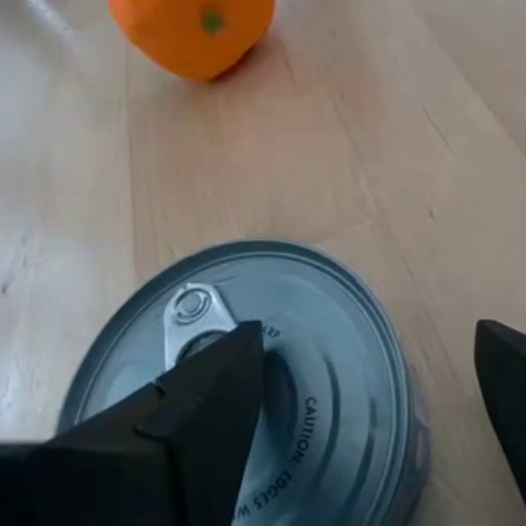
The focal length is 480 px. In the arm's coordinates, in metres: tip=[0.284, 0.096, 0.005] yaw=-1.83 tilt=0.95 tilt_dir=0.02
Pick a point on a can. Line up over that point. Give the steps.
Can: pixel (326, 387)
Going straight down, the gripper lands at: (376, 339)
Error right in the picture ≈ -0.011 m
Error up in the picture ≈ -0.011 m
Picture right, in the arm's axes = (cos(yaw), sin(yaw)) = (cos(-1.83), sin(-1.83)) = (-0.256, -0.967)
Picture up, in the arm's axes = (-sin(yaw), cos(yaw)) = (0.967, -0.256)
Move = error right × picture right + error up × picture up = -0.011 × (-0.256, -0.967) + (-0.011) × (0.967, -0.256) = (-0.008, 0.013) m
New position = tip + move = (0.284, 0.096) + (-0.008, 0.013) = (0.276, 0.109) m
Length of the move = √((-0.008)² + 0.013²) = 0.015 m
Lined up before moving (within 0.02 m)? 0.015 < 0.02, so yes
